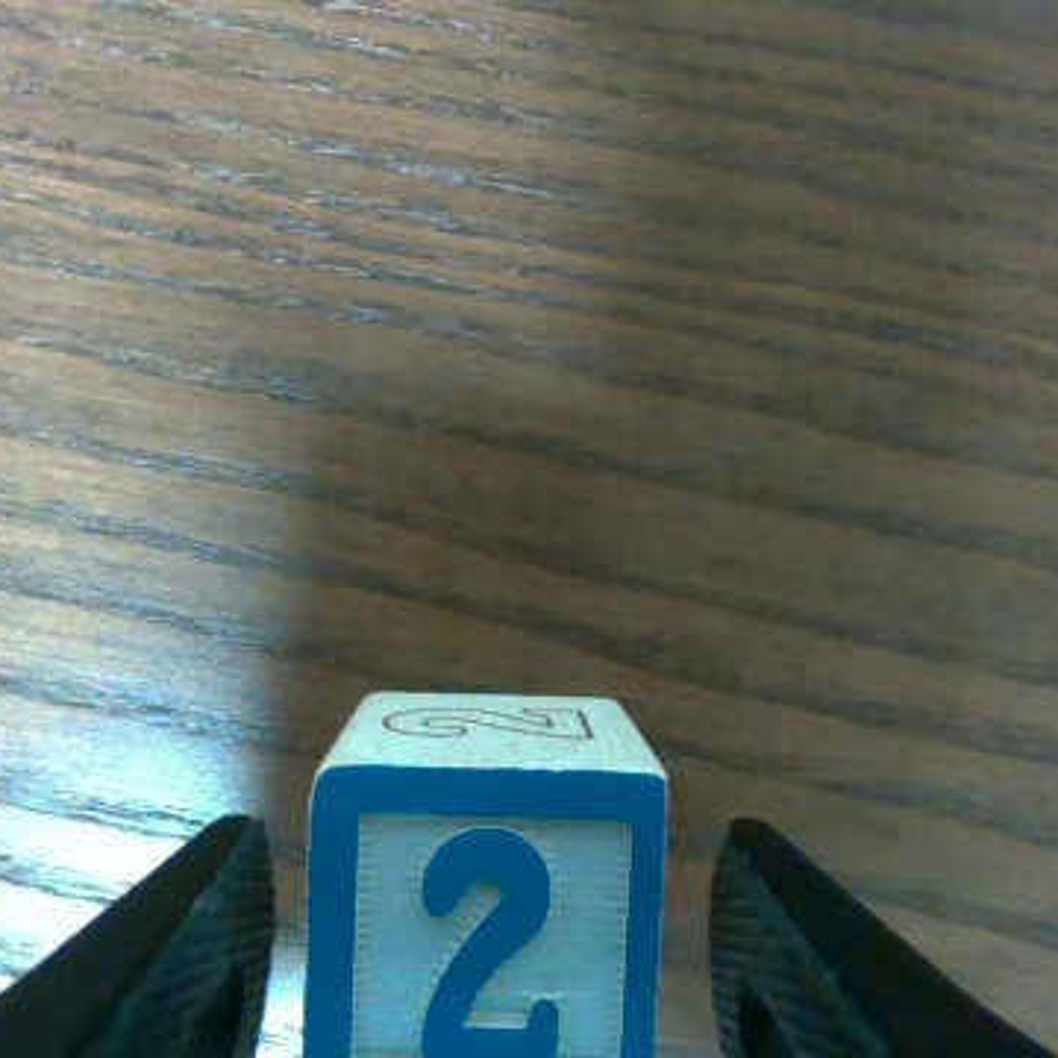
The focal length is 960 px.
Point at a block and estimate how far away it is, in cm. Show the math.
Location: (486, 836)
Opposite edges: (310, 875), (662, 875)
Size in pixels = 662 - 310 = 352 px
Actual size ≈ 2.8 cm
Depth = focal length × actual size / size in pixels = 960 × 2.8 / 352 = 7.6 cm
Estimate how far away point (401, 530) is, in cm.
10.9
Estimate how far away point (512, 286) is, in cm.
10.8
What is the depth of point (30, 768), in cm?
11.0
